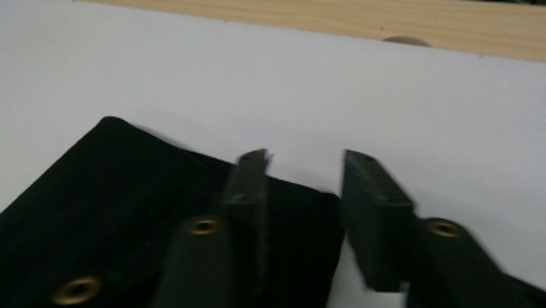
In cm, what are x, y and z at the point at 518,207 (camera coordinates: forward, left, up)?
(15.0, -11.6, -2.5)

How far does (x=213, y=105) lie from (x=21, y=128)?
0.502 feet

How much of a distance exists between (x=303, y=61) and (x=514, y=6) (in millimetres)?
185

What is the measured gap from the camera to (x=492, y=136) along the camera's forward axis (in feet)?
0.57

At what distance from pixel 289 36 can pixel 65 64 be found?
0.660ft

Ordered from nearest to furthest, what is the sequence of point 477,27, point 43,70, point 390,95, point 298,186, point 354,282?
1. point 354,282
2. point 298,186
3. point 390,95
4. point 477,27
5. point 43,70

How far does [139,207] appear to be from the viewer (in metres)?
0.18

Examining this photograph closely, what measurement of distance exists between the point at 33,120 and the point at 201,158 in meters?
0.16

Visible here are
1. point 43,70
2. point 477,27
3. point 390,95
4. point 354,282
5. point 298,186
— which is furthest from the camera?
point 43,70

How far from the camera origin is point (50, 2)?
0.36m

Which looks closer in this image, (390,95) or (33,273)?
(33,273)

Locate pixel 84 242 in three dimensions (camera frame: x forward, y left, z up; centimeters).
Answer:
(17.4, 10.2, -4.8)

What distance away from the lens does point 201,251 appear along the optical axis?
6.1cm

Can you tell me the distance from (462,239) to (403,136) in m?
0.13

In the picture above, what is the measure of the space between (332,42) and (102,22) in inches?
9.07

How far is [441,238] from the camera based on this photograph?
65 mm

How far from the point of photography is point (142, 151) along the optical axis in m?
0.20

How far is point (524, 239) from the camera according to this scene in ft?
0.47

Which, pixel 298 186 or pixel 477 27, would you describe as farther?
pixel 477 27

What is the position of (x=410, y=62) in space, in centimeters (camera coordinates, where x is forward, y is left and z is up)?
(21.5, -9.3, 6.2)

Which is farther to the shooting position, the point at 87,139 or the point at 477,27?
the point at 477,27

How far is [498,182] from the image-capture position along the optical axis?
0.16m

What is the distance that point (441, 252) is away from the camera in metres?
0.06
